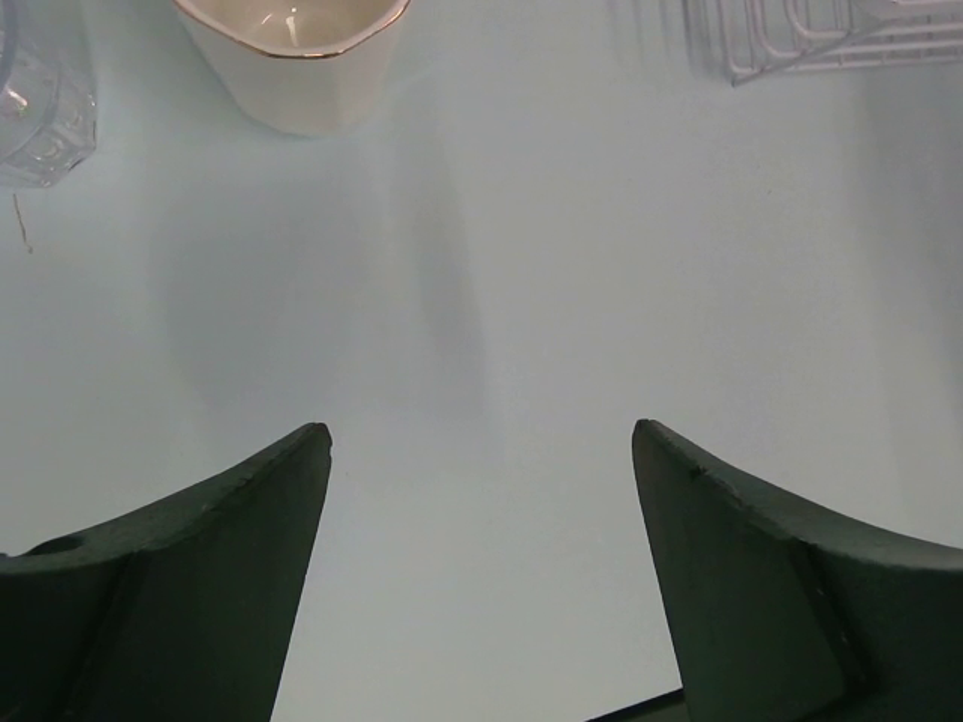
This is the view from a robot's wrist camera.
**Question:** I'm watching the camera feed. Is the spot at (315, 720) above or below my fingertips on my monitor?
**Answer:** In the frame, the spot at (315, 720) is below the fingertips.

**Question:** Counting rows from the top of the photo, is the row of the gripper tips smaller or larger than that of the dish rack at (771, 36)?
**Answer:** The row number is larger for the gripper tips.

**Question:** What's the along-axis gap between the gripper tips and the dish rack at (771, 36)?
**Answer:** Still 27.6 centimeters.

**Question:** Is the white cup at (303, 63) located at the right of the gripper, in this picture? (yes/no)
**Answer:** No.

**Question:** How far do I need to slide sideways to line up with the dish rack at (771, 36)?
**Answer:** 16.6 centimeters to the right, roughly.

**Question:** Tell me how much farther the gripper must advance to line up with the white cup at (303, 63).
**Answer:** 10.0 centimeters or so.

